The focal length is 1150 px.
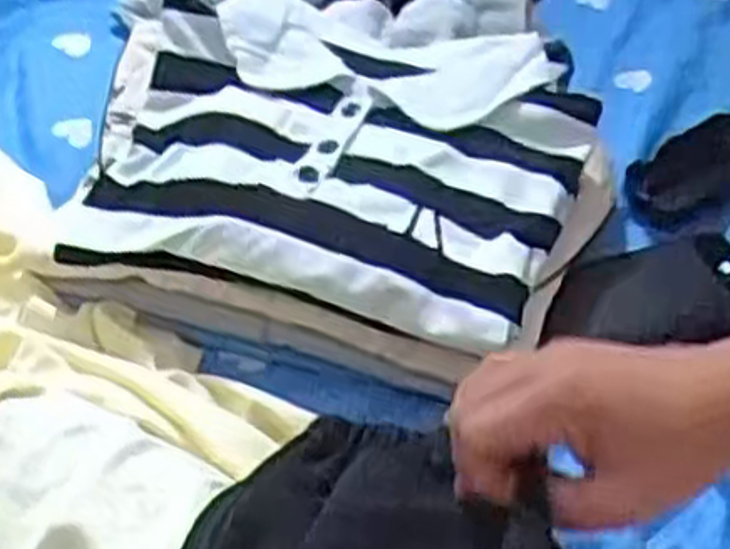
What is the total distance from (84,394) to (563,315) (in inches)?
11.49

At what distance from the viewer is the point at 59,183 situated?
0.780m

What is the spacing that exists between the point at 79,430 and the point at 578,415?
0.258 metres

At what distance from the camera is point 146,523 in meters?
0.515

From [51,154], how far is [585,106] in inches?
14.44

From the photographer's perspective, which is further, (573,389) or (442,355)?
(442,355)

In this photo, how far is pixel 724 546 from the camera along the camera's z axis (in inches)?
23.21

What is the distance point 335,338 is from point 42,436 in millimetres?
174

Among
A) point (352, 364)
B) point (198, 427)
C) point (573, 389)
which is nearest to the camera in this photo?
point (573, 389)

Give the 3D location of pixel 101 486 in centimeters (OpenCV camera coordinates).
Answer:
(-12.1, 9.7, 52.4)

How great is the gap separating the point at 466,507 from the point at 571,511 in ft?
0.135

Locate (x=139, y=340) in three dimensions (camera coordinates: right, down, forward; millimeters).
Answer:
(-127, 37, 647)

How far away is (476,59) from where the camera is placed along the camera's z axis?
76.5 cm

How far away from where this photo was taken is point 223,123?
694 mm

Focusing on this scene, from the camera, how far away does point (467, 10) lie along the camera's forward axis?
2.889ft

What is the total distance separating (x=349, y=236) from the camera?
0.638m

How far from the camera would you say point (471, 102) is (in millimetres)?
738

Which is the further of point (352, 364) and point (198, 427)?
point (352, 364)

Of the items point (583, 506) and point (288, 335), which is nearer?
point (583, 506)

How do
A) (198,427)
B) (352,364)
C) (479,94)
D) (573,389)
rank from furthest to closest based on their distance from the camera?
(479,94) → (352,364) → (198,427) → (573,389)

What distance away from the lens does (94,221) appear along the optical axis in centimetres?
66.8

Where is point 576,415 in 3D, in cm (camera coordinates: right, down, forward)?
(7.8, 5.2, 42.7)

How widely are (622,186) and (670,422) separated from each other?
14.15 inches
